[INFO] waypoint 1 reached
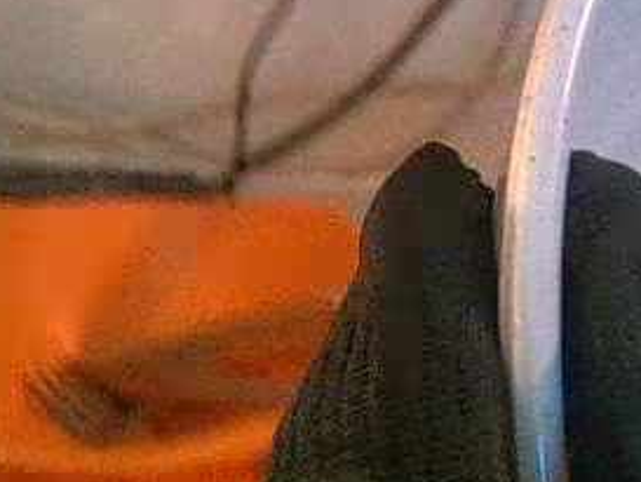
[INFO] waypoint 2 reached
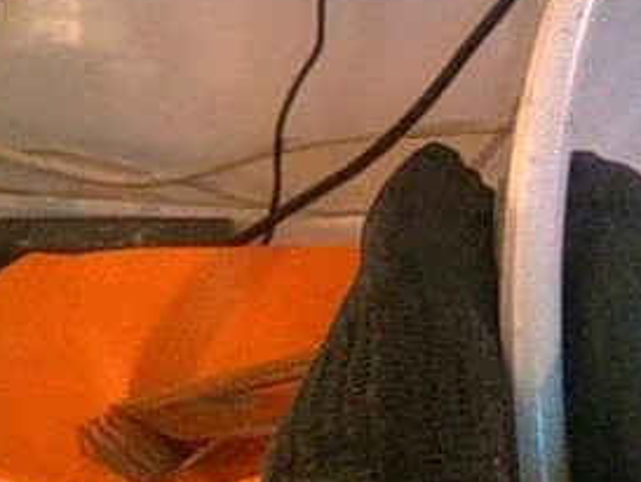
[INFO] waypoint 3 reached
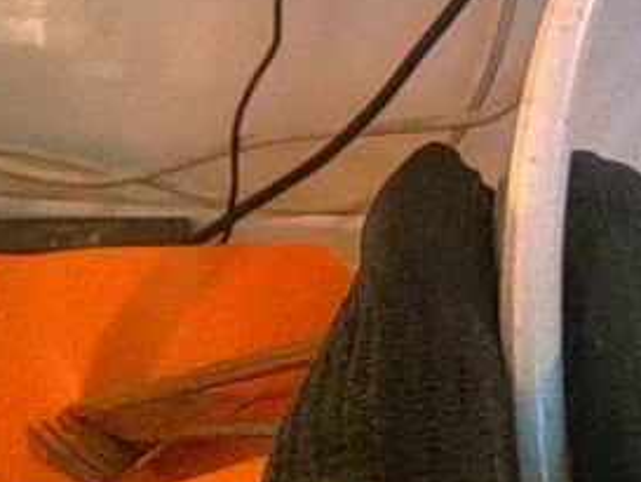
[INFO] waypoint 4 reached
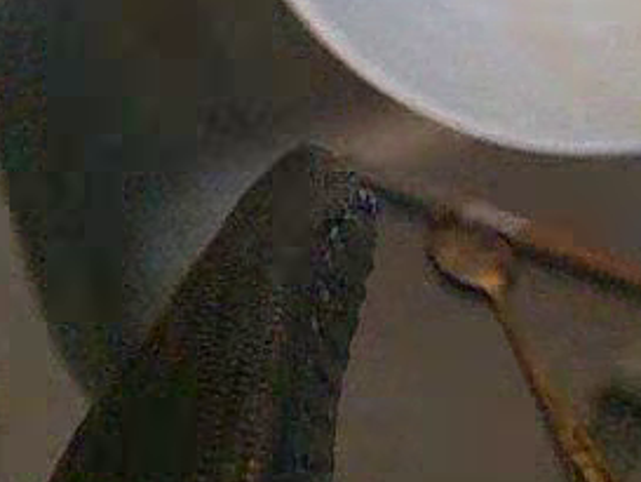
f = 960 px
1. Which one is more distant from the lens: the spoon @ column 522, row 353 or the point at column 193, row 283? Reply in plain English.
Between the spoon @ column 522, row 353 and the point at column 193, row 283, the one lying at greater depth is the spoon @ column 522, row 353.
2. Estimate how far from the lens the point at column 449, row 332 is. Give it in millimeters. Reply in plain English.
The estimated depth of the point at column 449, row 332 from the camera is 442 millimeters.
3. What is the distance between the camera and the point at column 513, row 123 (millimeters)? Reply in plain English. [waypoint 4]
Measured from the camera, the point at column 513, row 123 is 212 millimeters away.
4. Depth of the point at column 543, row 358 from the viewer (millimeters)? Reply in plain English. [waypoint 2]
Looking through the camera, the point at column 543, row 358 is about 67 millimeters away.
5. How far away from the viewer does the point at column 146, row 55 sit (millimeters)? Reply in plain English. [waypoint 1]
The scene depth at the point at column 146, row 55 is 525 millimeters.
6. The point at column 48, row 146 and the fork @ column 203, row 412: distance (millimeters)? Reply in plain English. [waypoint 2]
The 3D distance between the point at column 48, row 146 and the fork @ column 203, row 412 comes to 243 millimeters.
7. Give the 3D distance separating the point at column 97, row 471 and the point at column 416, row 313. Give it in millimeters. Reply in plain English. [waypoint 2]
In the real scene, the point at column 97, row 471 and the point at column 416, row 313 are separated by 329 millimeters, point to point.
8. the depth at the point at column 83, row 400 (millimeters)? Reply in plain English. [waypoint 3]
The distance from the camera to the point at column 83, row 400 is 401 millimeters.
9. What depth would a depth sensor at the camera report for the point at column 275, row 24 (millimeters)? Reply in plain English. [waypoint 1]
The distance from the camera to the point at column 275, row 24 is 505 millimeters.
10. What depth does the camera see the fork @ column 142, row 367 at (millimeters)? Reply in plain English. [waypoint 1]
Judging by eye, the fork @ column 142, row 367 is 377 millimeters from the camera.
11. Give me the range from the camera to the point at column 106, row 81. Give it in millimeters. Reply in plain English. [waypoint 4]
In camera coordinates, the point at column 106, row 81 has a depth of 411 millimeters.
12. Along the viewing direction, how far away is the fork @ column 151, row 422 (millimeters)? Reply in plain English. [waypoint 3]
The camera's distance to the fork @ column 151, row 422 comes out to 381 millimeters.
